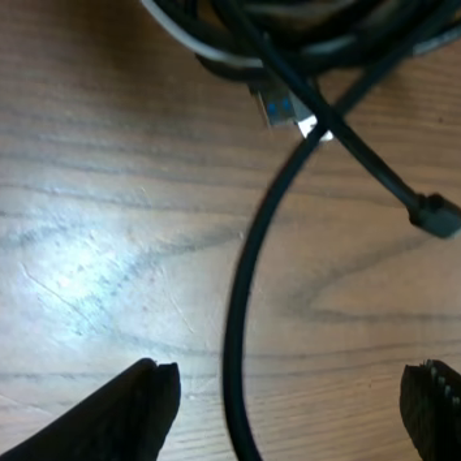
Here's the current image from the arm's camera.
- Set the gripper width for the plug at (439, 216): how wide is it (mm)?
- Approx. 19 millimetres.
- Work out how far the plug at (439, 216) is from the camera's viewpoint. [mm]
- Approx. 219 millimetres.
